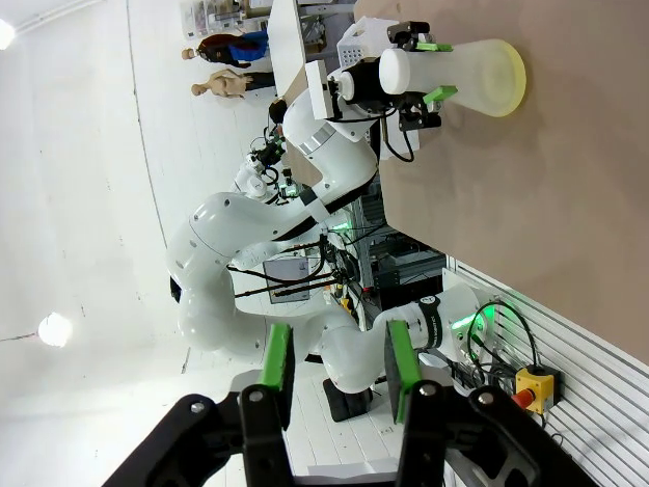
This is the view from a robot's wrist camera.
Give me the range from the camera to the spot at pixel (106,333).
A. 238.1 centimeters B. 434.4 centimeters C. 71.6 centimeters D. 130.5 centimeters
B
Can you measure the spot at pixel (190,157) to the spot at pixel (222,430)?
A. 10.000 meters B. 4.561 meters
B
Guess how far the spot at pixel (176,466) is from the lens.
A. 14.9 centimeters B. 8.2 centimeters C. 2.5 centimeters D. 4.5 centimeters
B
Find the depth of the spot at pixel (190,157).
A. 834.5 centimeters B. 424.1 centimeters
B
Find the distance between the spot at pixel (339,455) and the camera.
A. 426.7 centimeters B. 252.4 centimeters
B
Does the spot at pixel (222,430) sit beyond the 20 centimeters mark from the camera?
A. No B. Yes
A
